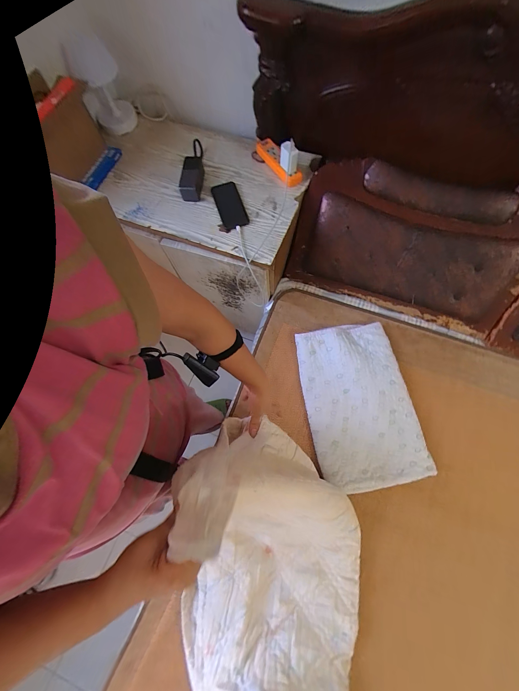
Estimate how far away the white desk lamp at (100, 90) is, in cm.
85.8
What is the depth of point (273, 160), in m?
0.84
